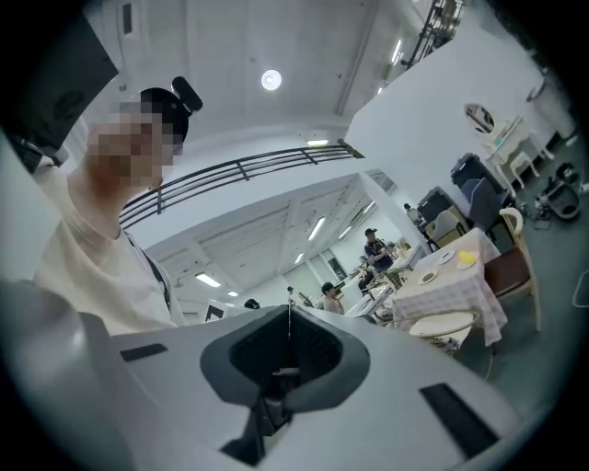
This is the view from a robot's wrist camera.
I need to know which is nearer the camera, the point at column 190, row 145 or the point at column 355, row 244. Answer in a sentence.
In the depth comparison of the point at column 190, row 145 and the point at column 355, row 244, the closer one is the point at column 190, row 145.
Distance from camera to the point at column 271, row 281 minus distance to the point at column 330, row 215: what is it in feet? Answer in a sentence.
Behind the point at column 330, row 215, at a greater camera distance, sits the point at column 271, row 281, by 4.6 feet.
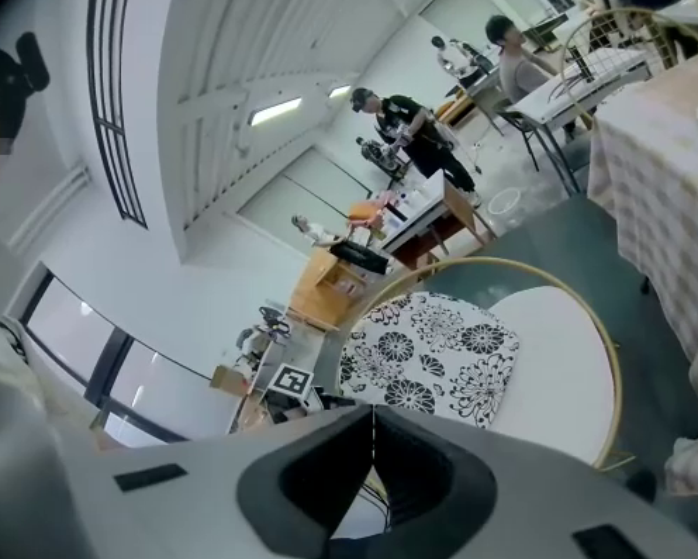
I need to know which is nearer the camera, the point at column 480, row 133 or the point at column 436, row 240. Answer in a sentence.
In the depth comparison of the point at column 480, row 133 and the point at column 436, row 240, the closer one is the point at column 436, row 240.
Distance from camera to the point at column 242, row 124 minus distance to the point at column 420, row 228: what is it in feet? Answer in a sentence.
Behind the point at column 420, row 228, at a greater camera distance, sits the point at column 242, row 124, by 3.5 feet.
